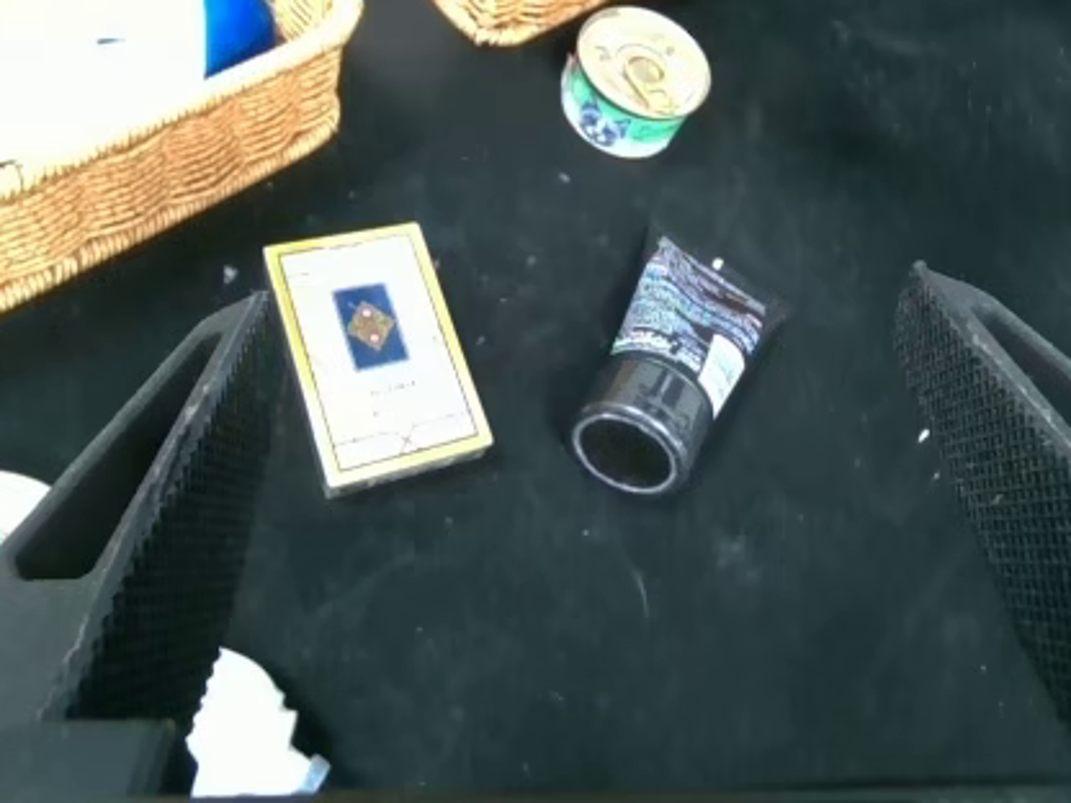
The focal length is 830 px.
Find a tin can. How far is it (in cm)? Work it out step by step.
Location: (637, 68)
Opposite edges: (585, 135), (675, 23)
Size in pixels = √((675 − 585)² + (135 − 23)²) = 144 px
Actual size ≈ 6.9 cm
Distance = focal length × actual size ÷ size in pixels = 830 × 6.9 ÷ 144 = 39.8 cm
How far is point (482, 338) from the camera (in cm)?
33.6
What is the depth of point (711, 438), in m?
0.347
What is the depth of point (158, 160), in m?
0.289
